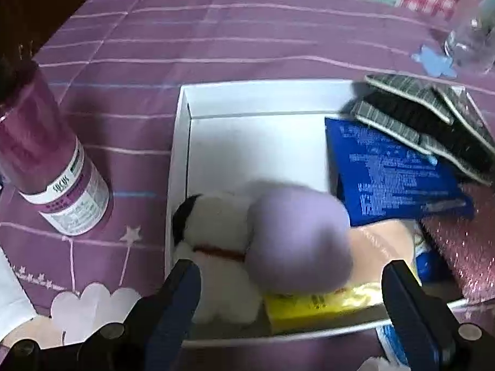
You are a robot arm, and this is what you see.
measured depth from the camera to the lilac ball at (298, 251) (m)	0.180
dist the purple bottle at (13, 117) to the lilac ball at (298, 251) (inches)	6.7
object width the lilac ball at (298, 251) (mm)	59
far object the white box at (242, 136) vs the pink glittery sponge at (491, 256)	white box
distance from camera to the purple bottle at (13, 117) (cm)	12.1
